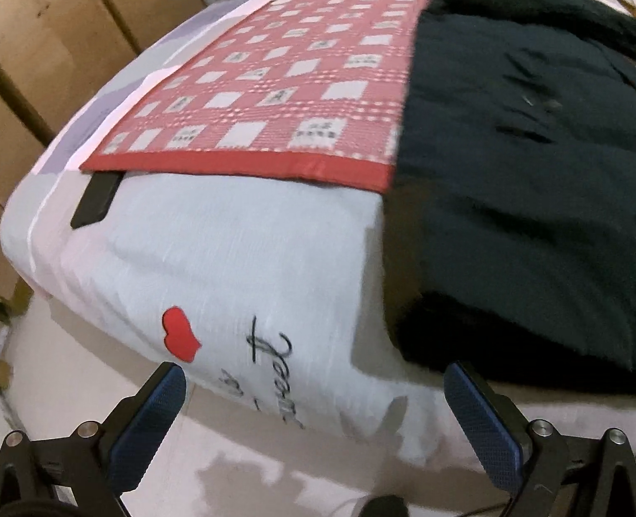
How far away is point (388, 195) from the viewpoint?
0.159 meters

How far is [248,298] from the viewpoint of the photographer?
0.145 m

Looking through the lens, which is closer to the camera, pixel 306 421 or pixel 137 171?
pixel 306 421

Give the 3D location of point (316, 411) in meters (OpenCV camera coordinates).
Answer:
(0.000, 0.083, 0.129)

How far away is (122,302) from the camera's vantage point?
0.165 m

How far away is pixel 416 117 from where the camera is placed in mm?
190

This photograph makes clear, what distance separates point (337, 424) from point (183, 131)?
12.30 inches

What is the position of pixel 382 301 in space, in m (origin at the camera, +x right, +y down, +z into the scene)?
(0.033, 0.022, 0.133)

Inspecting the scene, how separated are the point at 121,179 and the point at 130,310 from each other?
188 mm

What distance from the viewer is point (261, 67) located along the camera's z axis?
0.312 metres

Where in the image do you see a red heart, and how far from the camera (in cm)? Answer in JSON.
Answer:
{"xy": [180, 335], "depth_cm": 15.0}

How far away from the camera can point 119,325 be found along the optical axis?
17.2 centimetres

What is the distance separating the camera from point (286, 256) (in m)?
0.154

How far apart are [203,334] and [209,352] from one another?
0.039 feet

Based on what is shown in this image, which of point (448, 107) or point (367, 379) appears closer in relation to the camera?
point (367, 379)

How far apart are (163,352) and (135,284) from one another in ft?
0.182

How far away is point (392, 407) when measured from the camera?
0.115 m
